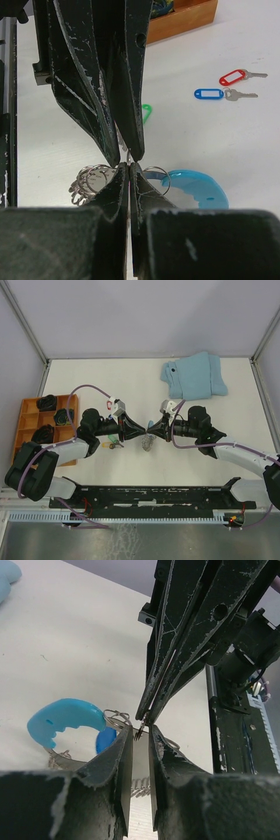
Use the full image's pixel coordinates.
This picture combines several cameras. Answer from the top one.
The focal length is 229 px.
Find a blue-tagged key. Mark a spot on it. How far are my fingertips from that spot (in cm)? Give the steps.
Where the fingertips would meet: at (130, 166), depth ≈ 14.9 cm
Blue-tagged key: at (209, 94), depth ≈ 38.4 cm
Ahead = object depth − fingertip depth = 38.4 − 14.9 = 23.5 cm
Right of the fingertips ≈ 13.1 cm
Down from the fingertips ≈ -9.6 cm
Straight-line distance = √(ahead² + right² + down²) = √(23.5² + 13.1² + (-9.6)²) = 28.6 cm
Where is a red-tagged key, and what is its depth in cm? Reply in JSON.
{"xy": [233, 76], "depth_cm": 39.7}
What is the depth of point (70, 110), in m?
0.174
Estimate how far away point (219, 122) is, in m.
0.356
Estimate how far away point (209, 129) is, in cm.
35.3
